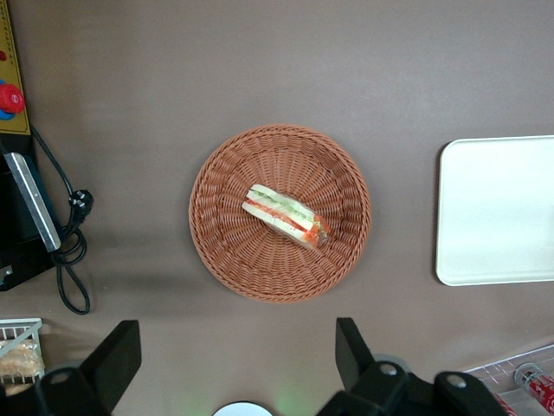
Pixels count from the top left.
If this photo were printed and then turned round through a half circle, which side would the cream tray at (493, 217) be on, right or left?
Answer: left
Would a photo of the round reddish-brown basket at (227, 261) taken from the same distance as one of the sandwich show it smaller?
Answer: no
